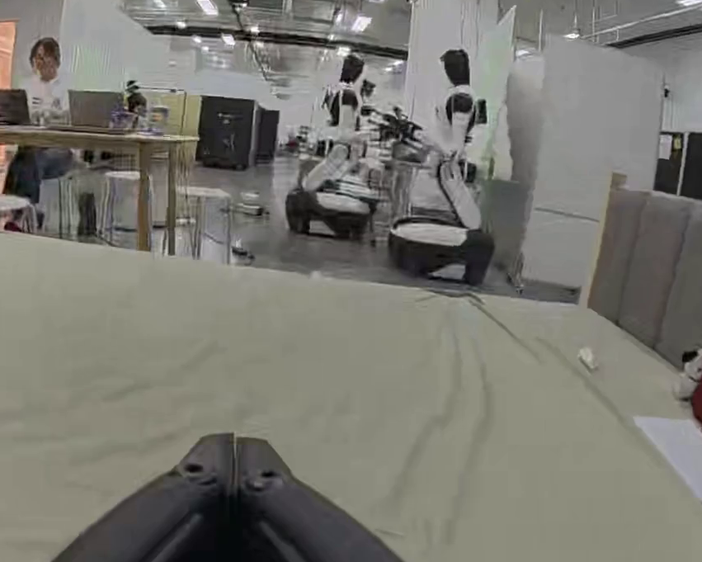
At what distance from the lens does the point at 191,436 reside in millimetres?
485

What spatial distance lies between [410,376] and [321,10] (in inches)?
346.58

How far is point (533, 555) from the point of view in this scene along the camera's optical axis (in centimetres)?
40.0

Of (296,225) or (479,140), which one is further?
(296,225)

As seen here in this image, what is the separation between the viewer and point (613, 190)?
1184 mm

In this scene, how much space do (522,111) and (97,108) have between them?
297.7 centimetres

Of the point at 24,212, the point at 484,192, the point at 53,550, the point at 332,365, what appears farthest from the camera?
the point at 484,192

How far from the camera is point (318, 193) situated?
152.94 inches

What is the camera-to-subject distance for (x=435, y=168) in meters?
3.226

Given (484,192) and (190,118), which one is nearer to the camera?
(484,192)

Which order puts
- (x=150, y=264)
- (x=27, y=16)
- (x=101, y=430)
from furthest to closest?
(x=27, y=16)
(x=150, y=264)
(x=101, y=430)

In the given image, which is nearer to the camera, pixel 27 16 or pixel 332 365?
pixel 332 365

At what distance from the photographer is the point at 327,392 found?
0.645 meters

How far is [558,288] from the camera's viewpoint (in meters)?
3.293

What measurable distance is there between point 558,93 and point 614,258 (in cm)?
224.5

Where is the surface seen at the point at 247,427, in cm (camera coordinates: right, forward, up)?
(-11.5, 52.8, -17.3)

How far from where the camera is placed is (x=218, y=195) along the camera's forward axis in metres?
2.488

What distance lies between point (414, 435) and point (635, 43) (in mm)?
9537

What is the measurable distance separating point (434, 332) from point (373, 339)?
14.8 cm

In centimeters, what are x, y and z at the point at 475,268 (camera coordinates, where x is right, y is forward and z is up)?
(83.3, 309.8, 7.1)

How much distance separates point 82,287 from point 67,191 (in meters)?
2.443

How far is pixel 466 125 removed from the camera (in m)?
2.896

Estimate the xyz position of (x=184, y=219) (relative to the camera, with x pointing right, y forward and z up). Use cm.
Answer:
(-102.9, 276.7, 38.1)
